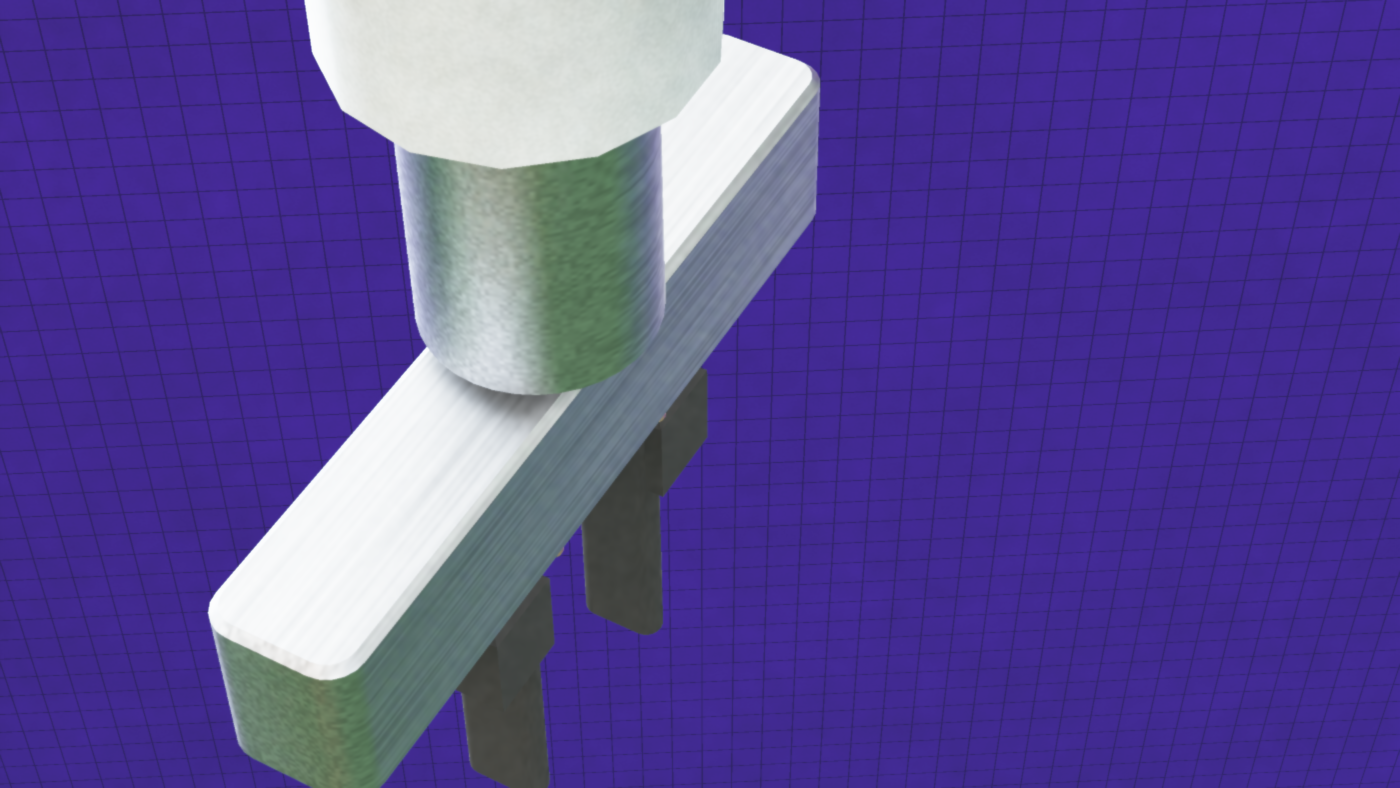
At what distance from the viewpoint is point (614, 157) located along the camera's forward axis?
1.277 feet

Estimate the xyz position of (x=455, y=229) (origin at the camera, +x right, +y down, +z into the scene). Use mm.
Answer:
(-36, -24, 396)

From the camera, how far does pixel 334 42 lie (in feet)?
1.21

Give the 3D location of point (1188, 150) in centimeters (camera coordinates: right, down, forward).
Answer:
(13.5, -6.7, 74.7)

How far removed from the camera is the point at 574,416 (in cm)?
42.7

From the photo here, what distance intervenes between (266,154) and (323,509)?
33.7cm

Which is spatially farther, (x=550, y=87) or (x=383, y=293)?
(x=383, y=293)

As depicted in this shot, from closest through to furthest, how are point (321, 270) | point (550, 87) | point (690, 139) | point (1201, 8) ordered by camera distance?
point (550, 87), point (690, 139), point (1201, 8), point (321, 270)

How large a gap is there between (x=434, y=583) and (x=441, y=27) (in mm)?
90

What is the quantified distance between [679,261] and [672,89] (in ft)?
0.24

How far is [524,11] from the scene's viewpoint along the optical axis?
0.35 metres

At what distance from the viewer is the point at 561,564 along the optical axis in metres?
0.87

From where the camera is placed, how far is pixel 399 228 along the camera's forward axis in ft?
2.47

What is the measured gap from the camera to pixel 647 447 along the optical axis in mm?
478

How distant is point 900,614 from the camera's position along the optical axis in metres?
0.90

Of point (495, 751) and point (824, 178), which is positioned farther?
point (824, 178)

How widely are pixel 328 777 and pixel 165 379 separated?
40.5 centimetres

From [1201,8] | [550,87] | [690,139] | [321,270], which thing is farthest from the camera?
[321,270]

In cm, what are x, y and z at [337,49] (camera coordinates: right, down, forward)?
(-5.0, -4.7, 37.0)

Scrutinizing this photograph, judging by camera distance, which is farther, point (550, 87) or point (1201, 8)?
point (1201, 8)

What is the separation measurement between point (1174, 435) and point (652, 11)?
1.666ft

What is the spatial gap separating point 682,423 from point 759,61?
6.5 centimetres

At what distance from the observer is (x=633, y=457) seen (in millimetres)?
480
